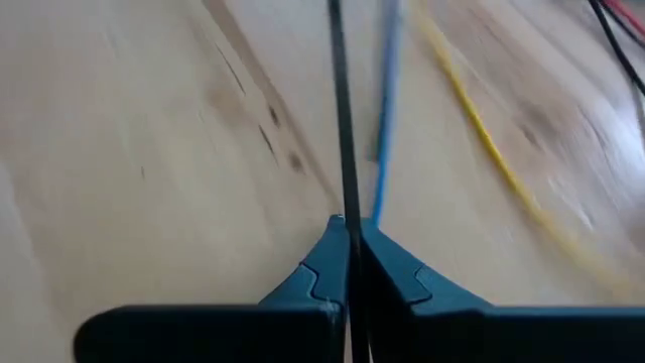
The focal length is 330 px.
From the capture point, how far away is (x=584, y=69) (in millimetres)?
141

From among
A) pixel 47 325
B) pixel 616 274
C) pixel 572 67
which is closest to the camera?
pixel 47 325

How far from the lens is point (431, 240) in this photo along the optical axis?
0.11 meters

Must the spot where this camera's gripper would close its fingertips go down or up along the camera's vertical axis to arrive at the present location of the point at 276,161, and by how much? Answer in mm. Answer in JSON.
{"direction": "up", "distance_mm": 26}

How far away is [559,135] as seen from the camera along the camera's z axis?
0.423 ft

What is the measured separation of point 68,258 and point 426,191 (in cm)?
11.7

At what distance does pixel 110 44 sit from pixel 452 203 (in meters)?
0.14

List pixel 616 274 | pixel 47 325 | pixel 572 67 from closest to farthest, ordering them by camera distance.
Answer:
pixel 47 325 < pixel 616 274 < pixel 572 67

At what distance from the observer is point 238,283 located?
0.10 meters

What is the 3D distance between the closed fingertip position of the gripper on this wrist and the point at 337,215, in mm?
10

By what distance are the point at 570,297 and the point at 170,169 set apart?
0.463 feet

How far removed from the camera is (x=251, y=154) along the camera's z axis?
114mm

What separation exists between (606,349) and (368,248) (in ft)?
0.17

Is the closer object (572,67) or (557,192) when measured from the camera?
(557,192)

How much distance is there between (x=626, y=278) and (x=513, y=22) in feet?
0.37

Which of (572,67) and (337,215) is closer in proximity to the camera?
(337,215)

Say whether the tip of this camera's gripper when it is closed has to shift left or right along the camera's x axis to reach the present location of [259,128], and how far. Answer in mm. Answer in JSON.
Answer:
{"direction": "left", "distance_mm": 34}

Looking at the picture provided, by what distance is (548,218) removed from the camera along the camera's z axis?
117 millimetres

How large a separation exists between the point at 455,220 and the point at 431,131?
1.36 inches

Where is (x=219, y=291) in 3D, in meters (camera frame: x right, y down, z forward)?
(-0.032, 0.033, 0.099)

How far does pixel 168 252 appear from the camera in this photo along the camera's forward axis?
10.1cm

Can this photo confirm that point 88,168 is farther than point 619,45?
No

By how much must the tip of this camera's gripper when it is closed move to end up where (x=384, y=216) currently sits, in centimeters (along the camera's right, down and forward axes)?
(1.0, -0.7, 0.2)

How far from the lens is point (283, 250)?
0.343 ft

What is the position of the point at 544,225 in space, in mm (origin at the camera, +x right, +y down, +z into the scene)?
(79, 15, 116)

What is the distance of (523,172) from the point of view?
0.12 m

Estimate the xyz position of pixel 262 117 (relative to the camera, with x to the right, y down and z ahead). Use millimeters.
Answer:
(-22, -24, 119)
